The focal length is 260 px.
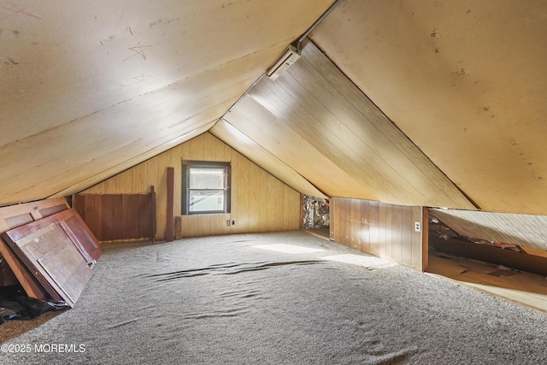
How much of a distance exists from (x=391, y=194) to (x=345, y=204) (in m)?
1.34

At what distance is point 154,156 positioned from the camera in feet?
15.1

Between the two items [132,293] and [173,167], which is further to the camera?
[173,167]

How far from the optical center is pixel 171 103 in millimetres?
1790

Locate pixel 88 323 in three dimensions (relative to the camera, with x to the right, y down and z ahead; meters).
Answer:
(-1.32, 1.01, 1.85)

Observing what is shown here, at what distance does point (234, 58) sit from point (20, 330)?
2.27 metres

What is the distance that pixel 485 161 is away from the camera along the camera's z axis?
176 centimetres

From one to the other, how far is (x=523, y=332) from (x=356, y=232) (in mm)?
2437

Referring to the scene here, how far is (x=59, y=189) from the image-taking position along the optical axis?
294 centimetres

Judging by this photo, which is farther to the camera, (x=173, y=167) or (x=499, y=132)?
(x=173, y=167)

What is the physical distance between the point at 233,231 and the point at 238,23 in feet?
15.1

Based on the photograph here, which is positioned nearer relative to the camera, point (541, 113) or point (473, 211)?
point (541, 113)

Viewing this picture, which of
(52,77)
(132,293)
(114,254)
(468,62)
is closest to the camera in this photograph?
(52,77)

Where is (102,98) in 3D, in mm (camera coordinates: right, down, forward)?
(-751, -367, 1133)

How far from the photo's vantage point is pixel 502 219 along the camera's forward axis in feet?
8.07

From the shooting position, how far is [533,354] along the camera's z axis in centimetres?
154

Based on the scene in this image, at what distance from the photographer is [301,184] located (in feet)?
16.6

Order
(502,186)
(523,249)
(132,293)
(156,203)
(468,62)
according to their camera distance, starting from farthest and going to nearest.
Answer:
(156,203) → (523,249) → (132,293) → (502,186) → (468,62)

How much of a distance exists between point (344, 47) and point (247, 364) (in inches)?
75.9

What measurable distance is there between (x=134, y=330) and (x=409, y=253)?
9.92 feet

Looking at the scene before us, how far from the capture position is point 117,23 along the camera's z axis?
69 cm

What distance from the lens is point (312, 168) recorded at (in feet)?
13.0

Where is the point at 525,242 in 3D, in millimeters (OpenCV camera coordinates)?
(2610, 620, 2682)
